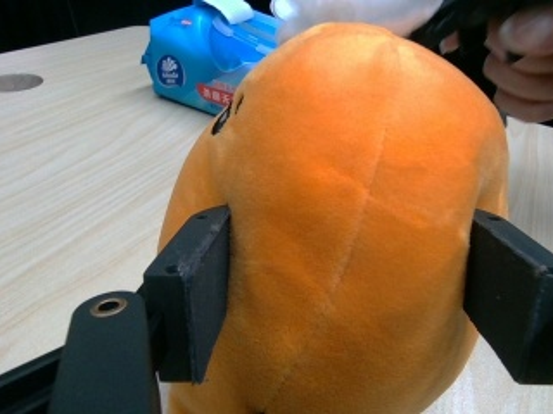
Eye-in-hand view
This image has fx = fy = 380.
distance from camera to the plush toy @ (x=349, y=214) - 76 millimetres
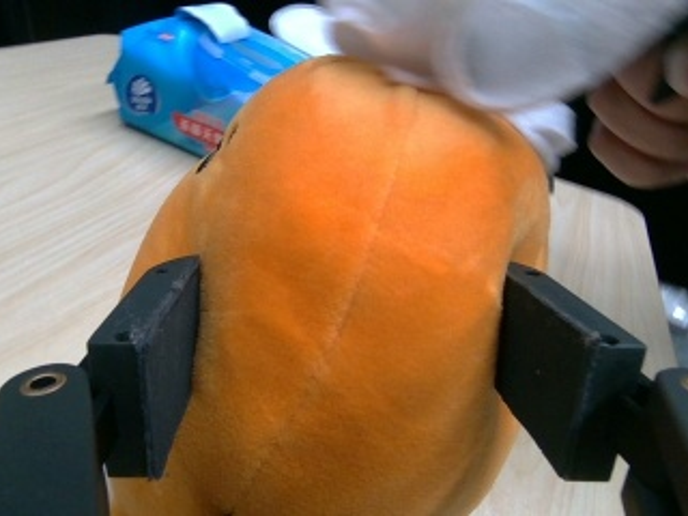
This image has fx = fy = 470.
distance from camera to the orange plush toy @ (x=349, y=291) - 77 millimetres
